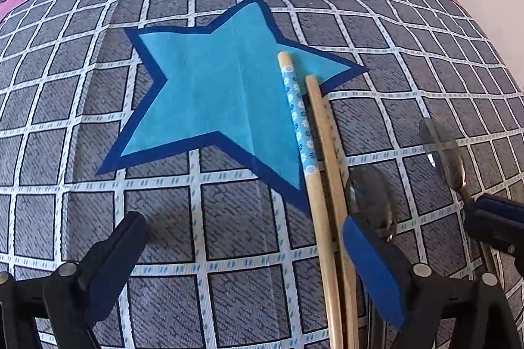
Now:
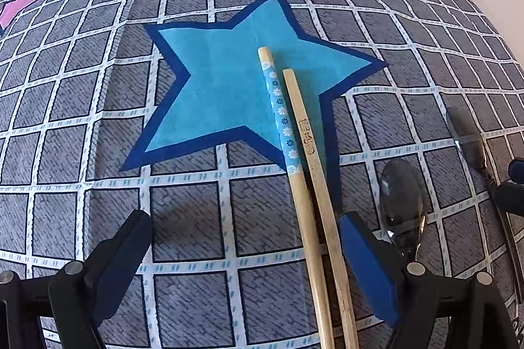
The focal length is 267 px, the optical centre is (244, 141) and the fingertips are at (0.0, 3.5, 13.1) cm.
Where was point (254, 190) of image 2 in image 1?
[225, 195]
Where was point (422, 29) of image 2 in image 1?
[407, 33]
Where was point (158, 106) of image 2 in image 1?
[134, 110]
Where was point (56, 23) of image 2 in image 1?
[42, 26]
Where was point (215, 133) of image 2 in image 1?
[189, 138]
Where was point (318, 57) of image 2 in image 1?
[296, 61]
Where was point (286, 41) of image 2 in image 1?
[265, 45]
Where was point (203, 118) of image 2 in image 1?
[179, 123]
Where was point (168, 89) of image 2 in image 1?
[145, 93]
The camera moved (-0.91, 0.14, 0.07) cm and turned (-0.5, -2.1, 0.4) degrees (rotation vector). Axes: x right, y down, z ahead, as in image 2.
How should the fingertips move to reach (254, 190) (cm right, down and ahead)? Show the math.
In image 1: (225, 195)
Lens distortion: small
With the camera's turn undone = (225, 195) rotated by (0.5, 2.1, -0.4) degrees = (235, 193)
Disparity in x = 235 − 254 = -19 px
Pixels from centre = 235 − 244 = -9 px
Depth = (focal length × move right − pixels from centre × move ahead) / disparity = (267 × (-0.91) − (-9) × 0.07) / (-19) = (-242.97 − (-0.63)) / (-19) = -242.34 / (-19) = 12.8 cm
Right of the camera = (x − centre x) × depth / focal length = (254 − 244) × 12.8 / 267 = 0.5 cm
Down from the camera = (y − centre y) × depth / focal length = (190 − 141) × 12.8 / 267 = 2.3 cm
Offset = (right, down, depth) − fingertips = (0.5, 2.3, 12.8) − (0.0, 3.5, 13.1) = (0.5, -1.2, -0.3) cm
Between the fingers? maybe
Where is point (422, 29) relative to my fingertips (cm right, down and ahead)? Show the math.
In image 1: (407, 33)
Lens distortion: too large to triangulate
Estimated depth ≈ 19.0 cm
Right of the camera ≈ 16.5 cm
Down from the camera ≈ -10.4 cm
Offset = (right, down, depth) − fingertips = (16.5, -10.4, 19.0) − (0.0, 3.5, 13.1) = (16.5, -13.9, 5.9) cm
Between the fingers? no
